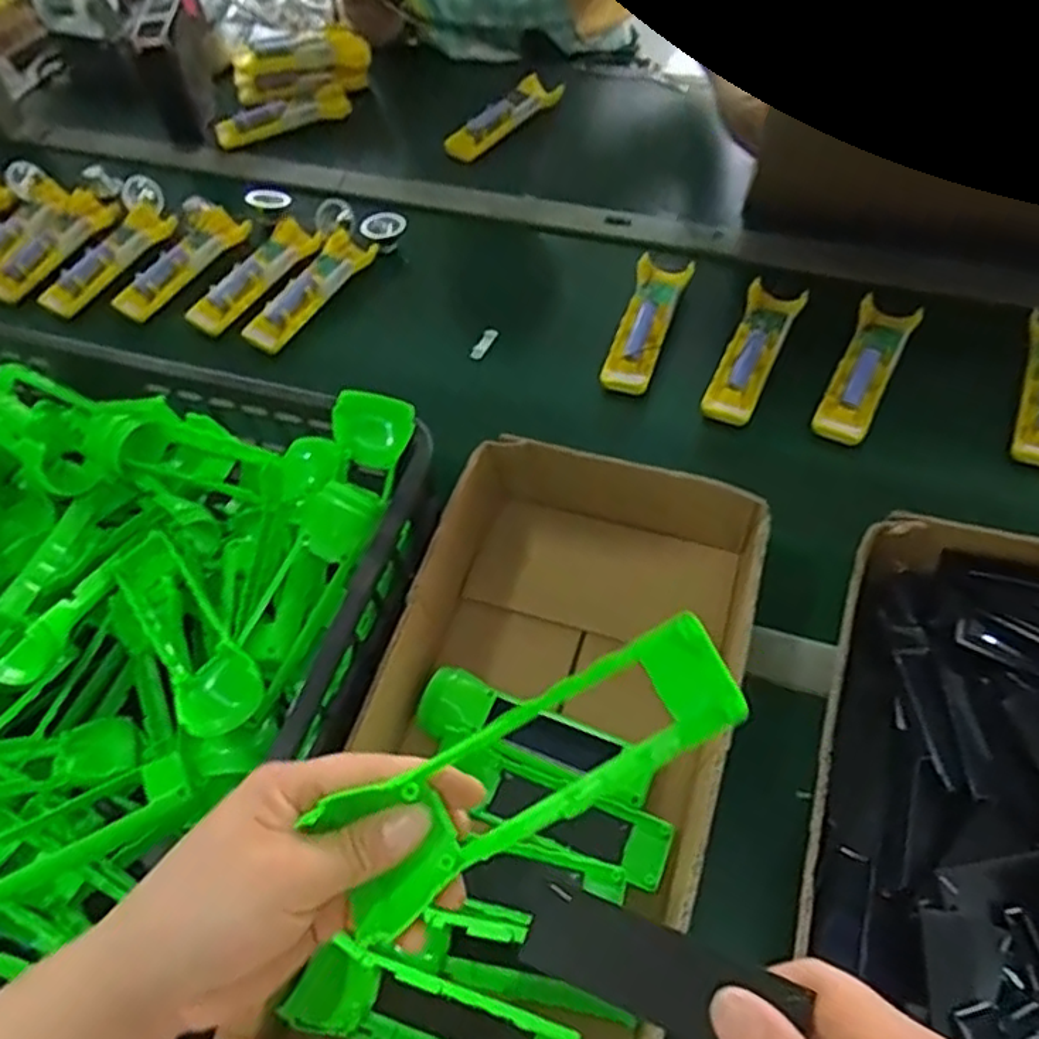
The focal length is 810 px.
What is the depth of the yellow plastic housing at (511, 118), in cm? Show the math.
Endpoints: (452, 158), (562, 83)
True size ≈ 16.4 cm
Size in the image = √((562 - 452)² + (158 - 83)²) = 133 px
Depth = focal length · true size / size in the image = 810 · 16.4 / 133 = 99.9 cm
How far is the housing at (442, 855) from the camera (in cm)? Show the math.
Endpoints: (351, 895), (743, 692)
True size ≈ 16.3 cm
Size in the image = √((743 - 351)² + (895 - 692)²) = 441 px
Depth = focal length · true size / size in the image = 810 · 16.3 / 441 = 29.9 cm
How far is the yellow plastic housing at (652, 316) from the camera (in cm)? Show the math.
Endpoints: (665, 268), (622, 394)
True size ≈ 12.8 cm
Size in the image = √((665 - 622)² + (394 - 268)²) = 133 px
Depth = focal length · true size / size in the image = 810 · 12.8 / 133 = 78.0 cm
